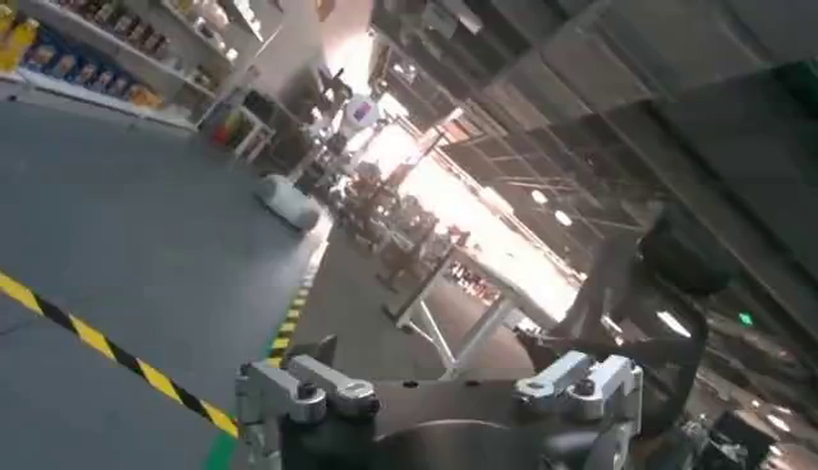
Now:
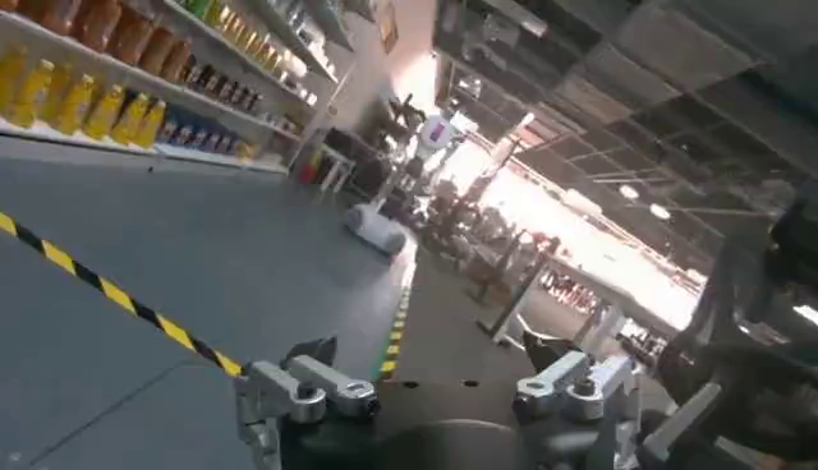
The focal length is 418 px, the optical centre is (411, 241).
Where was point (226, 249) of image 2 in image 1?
[105, 204]
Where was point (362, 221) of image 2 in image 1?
[275, 193]
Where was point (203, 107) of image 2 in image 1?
[93, 38]
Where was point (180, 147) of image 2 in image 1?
[58, 79]
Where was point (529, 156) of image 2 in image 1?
[454, 150]
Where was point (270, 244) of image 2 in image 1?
[162, 204]
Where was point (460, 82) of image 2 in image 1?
[395, 66]
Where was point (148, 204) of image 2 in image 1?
[2, 139]
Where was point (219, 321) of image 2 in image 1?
[80, 282]
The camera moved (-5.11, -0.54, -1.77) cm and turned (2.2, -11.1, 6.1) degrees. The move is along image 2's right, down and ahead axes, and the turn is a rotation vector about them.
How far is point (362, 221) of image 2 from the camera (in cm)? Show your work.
Same point in image 1: (275, 193)
Lens distortion: small
Corrected for the turn = (275, 193) rotated by (-2.2, 11.1, -6.1) degrees = (357, 221)
Parallax in x = 357 - 362 = -5 px, too small to triangulate
Depth by eye: about 366.1 cm
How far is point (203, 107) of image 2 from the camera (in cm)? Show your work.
Same point in image 1: (93, 38)
Lens distortion: small
Corrected for the turn = (93, 38) rotated by (-2.2, 11.1, -6.1) degrees = (194, 106)
Parallax in x = 194 - 203 = -9 px, too small to triangulate
Depth by eye: about 224.0 cm
